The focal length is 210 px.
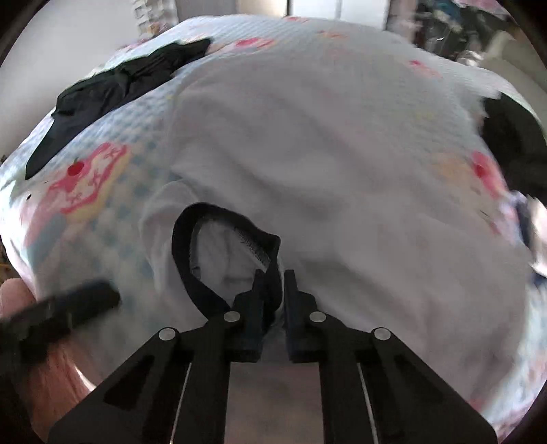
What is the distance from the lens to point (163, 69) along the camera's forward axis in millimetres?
320

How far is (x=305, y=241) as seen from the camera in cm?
14.0

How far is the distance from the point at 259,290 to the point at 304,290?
0.040 m

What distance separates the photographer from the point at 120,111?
250 mm

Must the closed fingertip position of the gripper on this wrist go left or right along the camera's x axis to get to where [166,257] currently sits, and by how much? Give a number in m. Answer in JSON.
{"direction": "left", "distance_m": 0.070}

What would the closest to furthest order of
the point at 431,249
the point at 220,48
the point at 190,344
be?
the point at 190,344
the point at 431,249
the point at 220,48

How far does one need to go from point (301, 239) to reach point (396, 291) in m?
0.076

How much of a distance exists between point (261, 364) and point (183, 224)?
0.098m

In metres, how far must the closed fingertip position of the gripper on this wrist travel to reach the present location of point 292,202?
0.059

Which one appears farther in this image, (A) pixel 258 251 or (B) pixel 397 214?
(B) pixel 397 214

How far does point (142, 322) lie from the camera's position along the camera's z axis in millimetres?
111

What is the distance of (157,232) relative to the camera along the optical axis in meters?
0.136

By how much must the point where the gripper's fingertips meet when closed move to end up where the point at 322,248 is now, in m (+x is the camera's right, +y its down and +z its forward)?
(0.033, -0.019, 0.007)

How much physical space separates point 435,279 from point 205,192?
0.193 meters

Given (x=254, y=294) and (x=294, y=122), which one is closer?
(x=254, y=294)

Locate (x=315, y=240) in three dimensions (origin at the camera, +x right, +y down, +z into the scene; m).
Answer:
(0.030, 0.013, 0.140)

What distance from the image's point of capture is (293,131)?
19.7cm

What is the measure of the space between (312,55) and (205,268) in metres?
0.489

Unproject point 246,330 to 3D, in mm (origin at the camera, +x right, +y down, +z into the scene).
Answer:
(-10, 42, 72)

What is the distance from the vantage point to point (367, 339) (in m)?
0.062

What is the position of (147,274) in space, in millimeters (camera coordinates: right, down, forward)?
(-90, 38, 129)

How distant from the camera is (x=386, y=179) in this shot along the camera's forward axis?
16.8cm

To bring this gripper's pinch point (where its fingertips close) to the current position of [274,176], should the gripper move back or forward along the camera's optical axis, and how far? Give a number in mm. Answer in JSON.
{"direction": "forward", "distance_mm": 37}

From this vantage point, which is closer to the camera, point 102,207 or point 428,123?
point 102,207

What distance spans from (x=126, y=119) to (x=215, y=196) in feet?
0.770

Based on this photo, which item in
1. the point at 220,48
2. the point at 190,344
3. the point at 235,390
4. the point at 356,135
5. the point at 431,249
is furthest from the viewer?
the point at 220,48

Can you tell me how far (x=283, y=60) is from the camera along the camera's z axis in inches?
12.94
